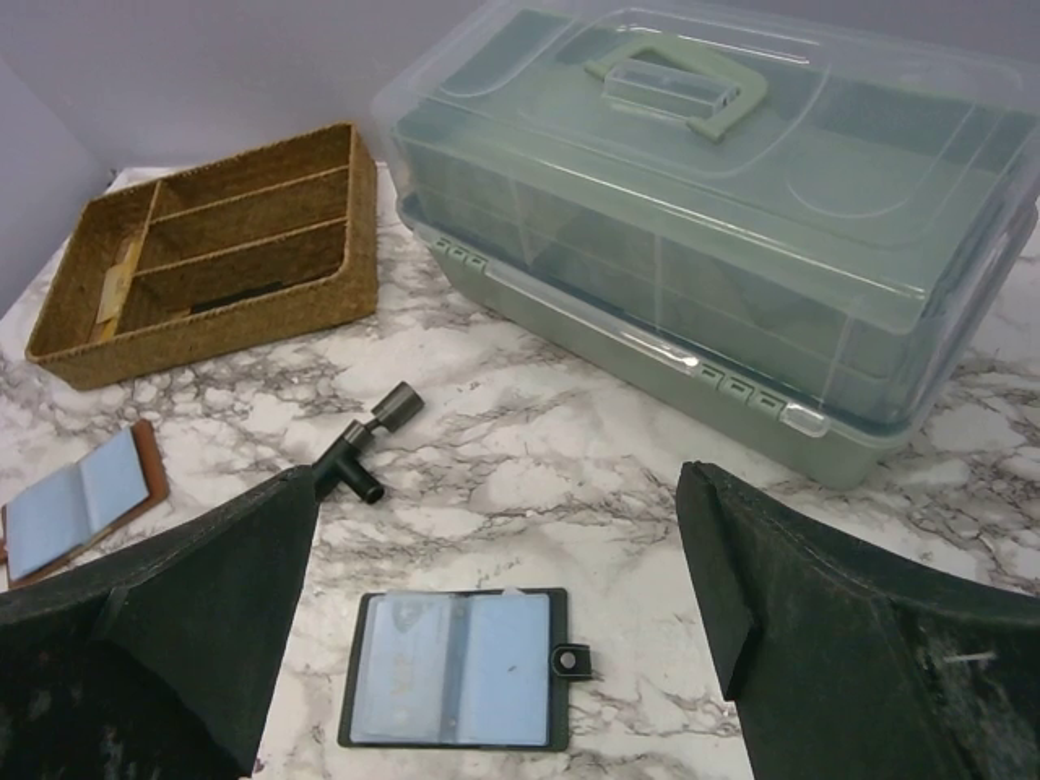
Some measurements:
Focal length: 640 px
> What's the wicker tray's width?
36.6 cm
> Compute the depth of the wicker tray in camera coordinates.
65.1 cm
